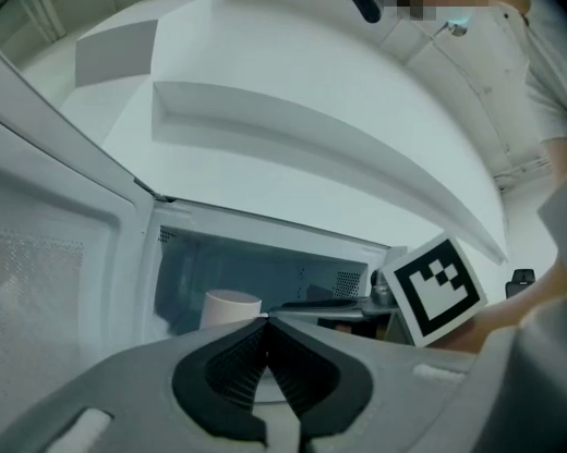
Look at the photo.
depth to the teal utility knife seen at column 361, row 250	Not in the image.
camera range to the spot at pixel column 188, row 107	504 millimetres.
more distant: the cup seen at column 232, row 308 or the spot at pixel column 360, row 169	The spot at pixel column 360, row 169.
